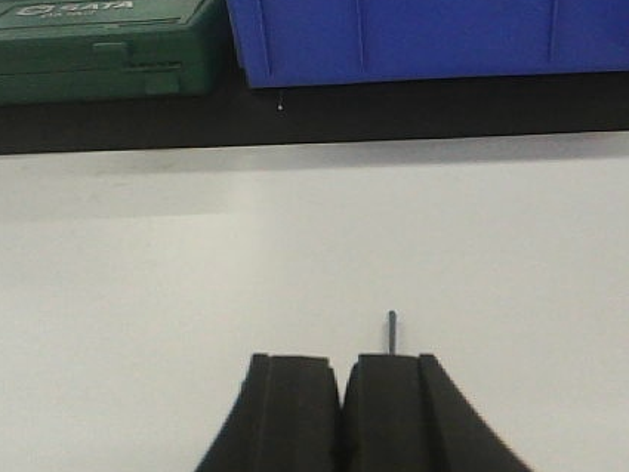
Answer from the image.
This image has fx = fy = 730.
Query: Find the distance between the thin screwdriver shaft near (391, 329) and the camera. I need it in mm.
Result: The camera is 465 millimeters from the thin screwdriver shaft near (391, 329).
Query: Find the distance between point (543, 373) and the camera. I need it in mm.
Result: The camera is 420 millimeters from point (543, 373).
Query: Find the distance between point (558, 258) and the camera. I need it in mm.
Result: The camera is 522 millimeters from point (558, 258).
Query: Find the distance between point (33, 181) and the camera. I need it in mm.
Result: The camera is 726 millimeters from point (33, 181).
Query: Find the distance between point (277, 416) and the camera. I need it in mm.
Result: The camera is 97 millimeters from point (277, 416).
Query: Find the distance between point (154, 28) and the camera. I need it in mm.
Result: The camera is 766 millimeters from point (154, 28).
